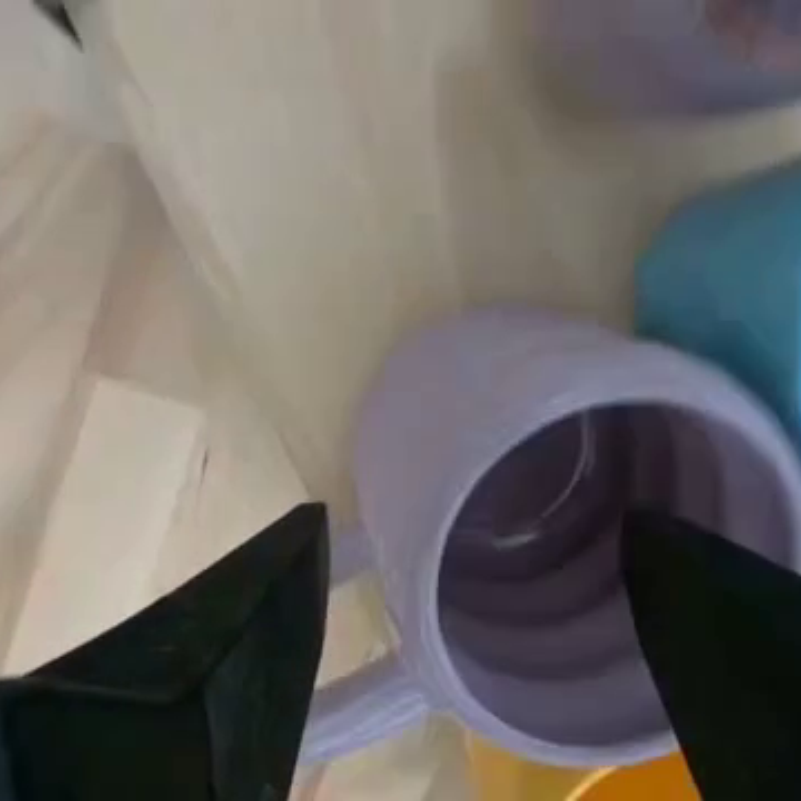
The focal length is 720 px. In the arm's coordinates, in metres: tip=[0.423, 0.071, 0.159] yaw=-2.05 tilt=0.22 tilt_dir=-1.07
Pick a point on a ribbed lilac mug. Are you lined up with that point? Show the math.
Ribbed lilac mug: pixel (541, 421)
Where the gripper would land: (447, 470)
Offset right in the image ≈ 0.018 m
Offset up in the image ≈ 0.011 m
Image right, in the arm's axes = (cos(yaw), sin(yaw)) = (cos(-2.05), sin(-2.05)) = (-0.461, -0.887)
Image up, in the arm's axes = (-sin(yaw), cos(yaw)) = (0.887, -0.461)
Move = offset right × image right + offset up × image up = 0.018 × (-0.461, -0.887) + 0.011 × (0.887, -0.461) = (0.001, -0.021) m
Target = tip + move = (0.423, 0.071) + (0.001, -0.021) = (0.424, 0.050) m
Distance to move = √(0.001² + (-0.021)²) = 0.021 m
Lined up (within 0.02 m)? 0.021 ≥ 0.02, so no
